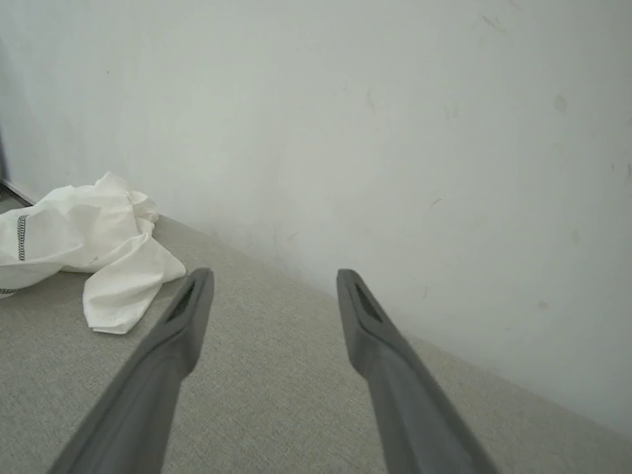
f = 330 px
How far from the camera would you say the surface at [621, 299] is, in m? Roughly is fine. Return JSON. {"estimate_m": 0.35}
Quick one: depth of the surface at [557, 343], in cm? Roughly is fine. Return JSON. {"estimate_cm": 40}
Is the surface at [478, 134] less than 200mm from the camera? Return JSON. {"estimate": false}
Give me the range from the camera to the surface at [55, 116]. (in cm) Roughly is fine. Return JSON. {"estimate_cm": 85}
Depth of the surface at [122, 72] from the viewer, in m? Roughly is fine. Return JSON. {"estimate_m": 0.64}
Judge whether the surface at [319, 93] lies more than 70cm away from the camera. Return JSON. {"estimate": false}
